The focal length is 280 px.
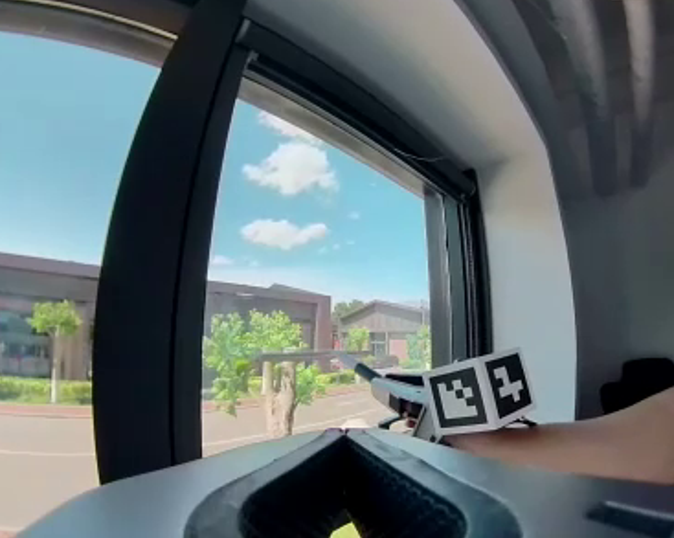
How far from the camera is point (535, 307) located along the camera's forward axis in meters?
0.732

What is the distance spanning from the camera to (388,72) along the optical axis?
0.587 m

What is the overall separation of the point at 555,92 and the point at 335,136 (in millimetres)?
881

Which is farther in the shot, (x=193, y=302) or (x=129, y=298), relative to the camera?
(x=193, y=302)

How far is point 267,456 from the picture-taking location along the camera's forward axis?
0.078 meters

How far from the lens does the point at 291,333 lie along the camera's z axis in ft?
1.648

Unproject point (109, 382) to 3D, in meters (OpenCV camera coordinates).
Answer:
(-0.224, 0.108, 0.214)

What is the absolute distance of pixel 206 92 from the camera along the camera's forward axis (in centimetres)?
33.6

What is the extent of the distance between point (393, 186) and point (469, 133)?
0.970 ft

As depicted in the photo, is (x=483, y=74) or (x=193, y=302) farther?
(x=483, y=74)

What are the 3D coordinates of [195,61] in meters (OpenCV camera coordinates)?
(-0.200, -0.301, 0.327)

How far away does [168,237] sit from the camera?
0.933 ft

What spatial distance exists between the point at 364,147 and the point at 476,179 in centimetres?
51.2

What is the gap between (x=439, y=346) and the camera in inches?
34.27

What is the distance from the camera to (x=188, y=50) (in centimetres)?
32.1

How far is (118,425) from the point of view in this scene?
208 mm

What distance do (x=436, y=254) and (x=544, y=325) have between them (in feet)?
1.369

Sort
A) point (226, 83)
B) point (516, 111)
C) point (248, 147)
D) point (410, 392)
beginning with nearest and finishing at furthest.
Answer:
point (410, 392) < point (226, 83) < point (248, 147) < point (516, 111)

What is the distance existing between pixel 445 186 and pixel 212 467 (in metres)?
0.907

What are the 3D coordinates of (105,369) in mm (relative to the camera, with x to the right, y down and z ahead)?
(-227, 95, 215)

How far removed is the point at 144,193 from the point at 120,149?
163 mm

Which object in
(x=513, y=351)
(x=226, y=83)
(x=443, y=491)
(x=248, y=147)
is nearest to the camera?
(x=443, y=491)

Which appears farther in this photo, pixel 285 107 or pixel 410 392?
pixel 285 107
